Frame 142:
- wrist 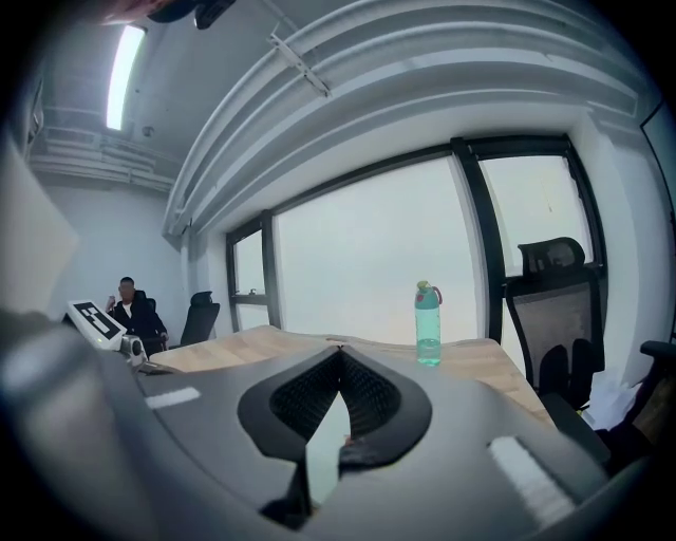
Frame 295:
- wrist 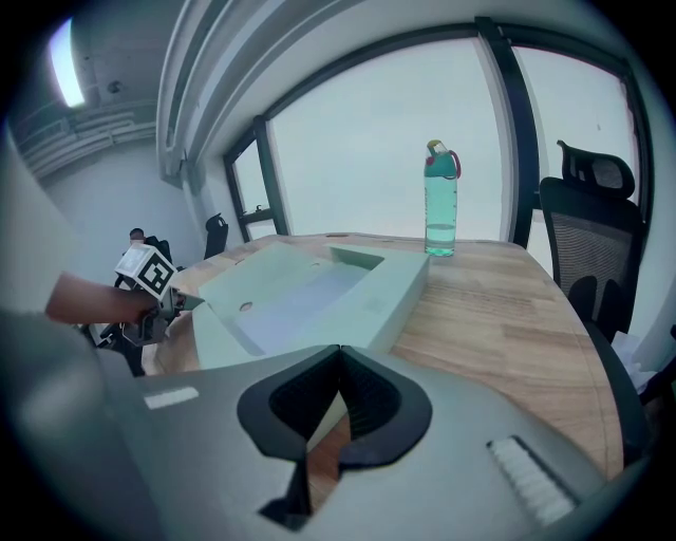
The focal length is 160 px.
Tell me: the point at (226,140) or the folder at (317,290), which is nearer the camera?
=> the folder at (317,290)
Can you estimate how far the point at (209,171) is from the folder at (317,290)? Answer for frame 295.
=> 2228 millimetres
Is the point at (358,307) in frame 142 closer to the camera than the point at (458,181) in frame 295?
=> no
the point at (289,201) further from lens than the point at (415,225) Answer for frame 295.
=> yes
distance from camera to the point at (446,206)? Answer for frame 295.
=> 312 millimetres
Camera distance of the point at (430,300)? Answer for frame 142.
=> 426 millimetres
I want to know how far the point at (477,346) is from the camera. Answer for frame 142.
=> 440 millimetres
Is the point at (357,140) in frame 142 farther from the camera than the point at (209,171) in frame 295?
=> no
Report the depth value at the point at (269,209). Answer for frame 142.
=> 1451 millimetres
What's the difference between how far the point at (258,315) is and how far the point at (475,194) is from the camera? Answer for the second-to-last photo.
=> 957 millimetres
